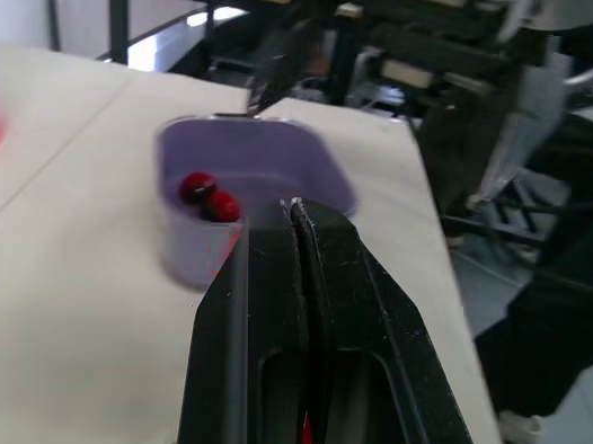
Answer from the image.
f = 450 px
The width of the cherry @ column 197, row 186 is 3 cm.
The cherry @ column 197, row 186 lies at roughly 37 cm from the camera.
